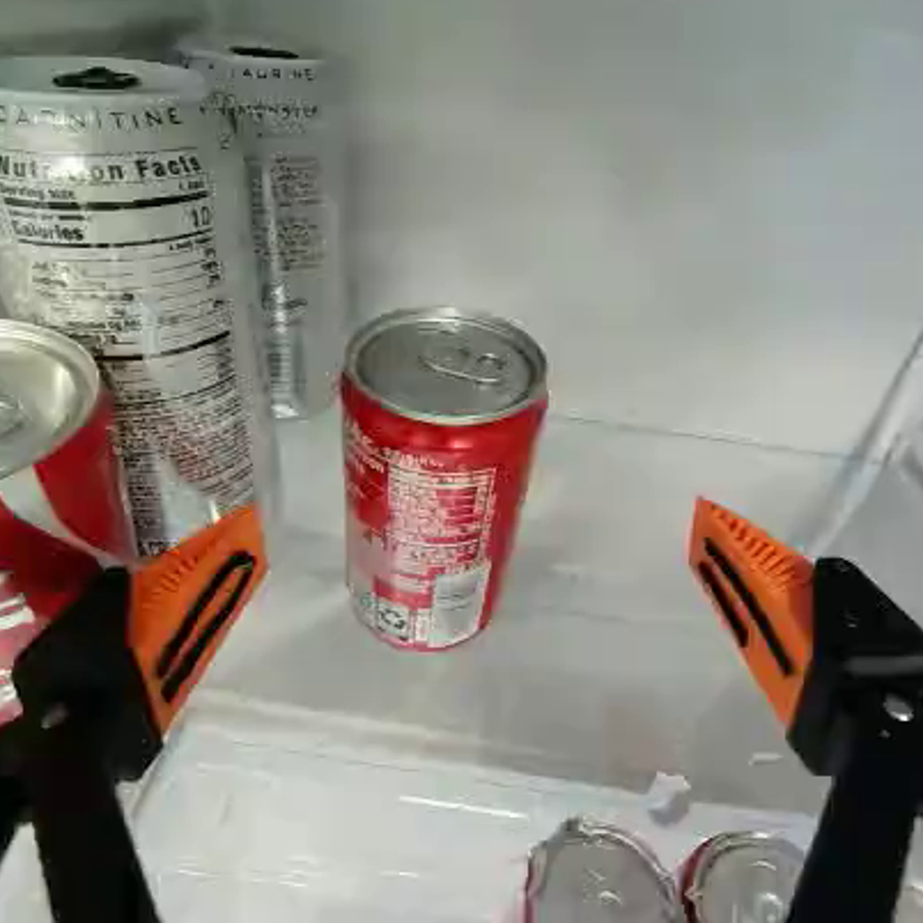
Longest side of the small red can at (448, 487) — how long? [mm] Digits only. -> 112
Is the small red can at (448, 487) more than 90 millimeters in width? -> Nope.
Tell me the distance from the viewpoint to the small red can at (448, 487). [mm] Digits only. -> 139
